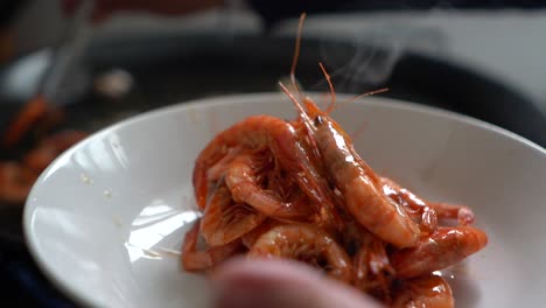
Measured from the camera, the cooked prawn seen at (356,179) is 0.349 meters away.
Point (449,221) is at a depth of 0.373 meters.
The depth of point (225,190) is 0.369 meters.
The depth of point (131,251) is 0.364 meters.
